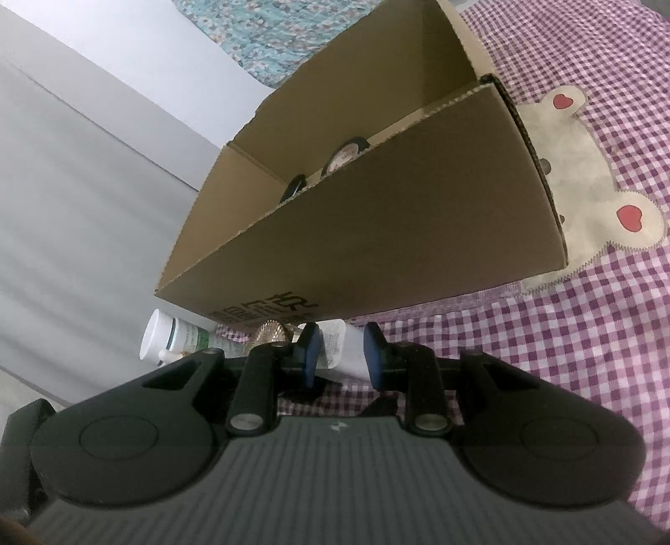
Camera-to-cardboard box at column 377, row 234 range? (in cm)
Roughly 16.0 cm from the viewpoint.
What's the distance from my viewpoint to pixel column 273, row 421? (in cm)
Approximately 5.9 cm.
From the camera's point of view, is pixel column 533, row 30 more than 50 cm away?
no
Farther one, pixel column 389, row 312 or pixel column 210, row 367?
Pixel column 389, row 312 is the farther one.
Are the camera and pixel column 188, row 152 less than 44 cm apart?
no
For this image, determine the depth of pixel column 348, row 242. (in cm)
17.0 cm, roughly.
What's the camera's distance to pixel column 474, row 105? (in cm)
Maybe 8.8 cm.
